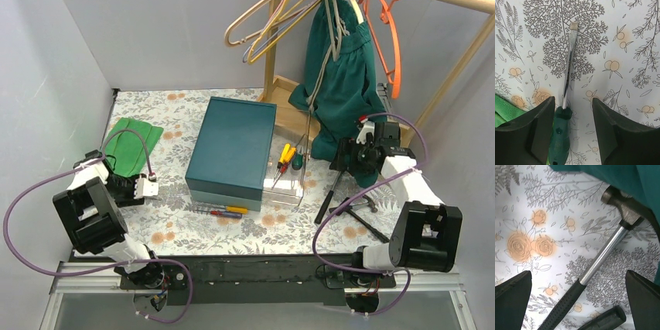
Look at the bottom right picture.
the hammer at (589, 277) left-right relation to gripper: right
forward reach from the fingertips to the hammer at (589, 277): 40mm
